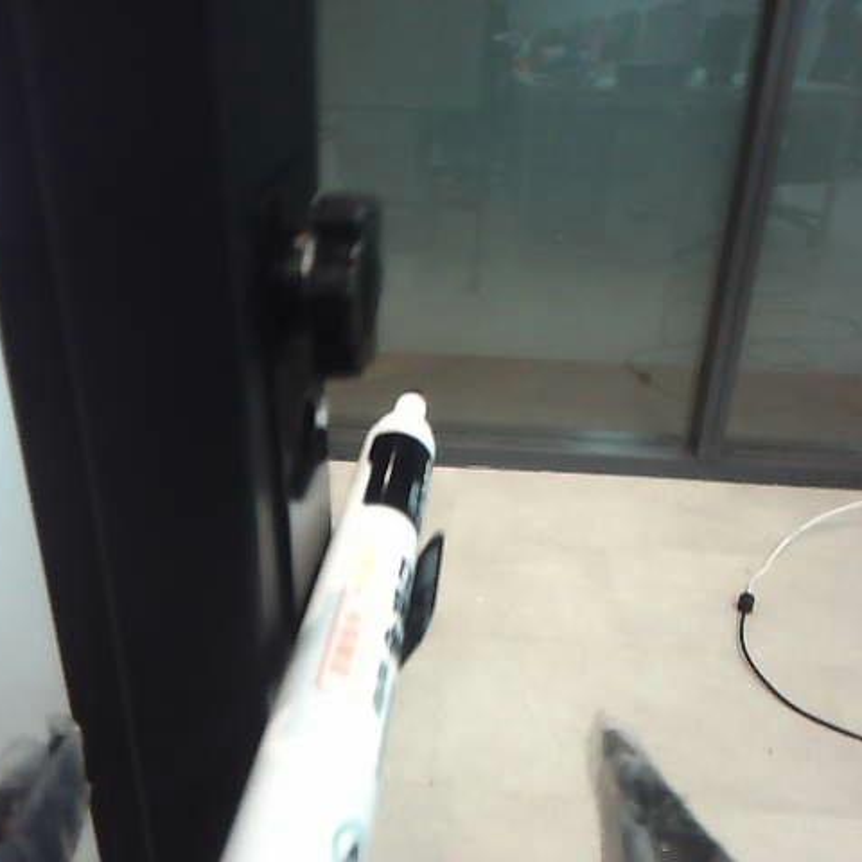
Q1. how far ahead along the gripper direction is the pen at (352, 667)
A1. I'd say 1.7 cm.

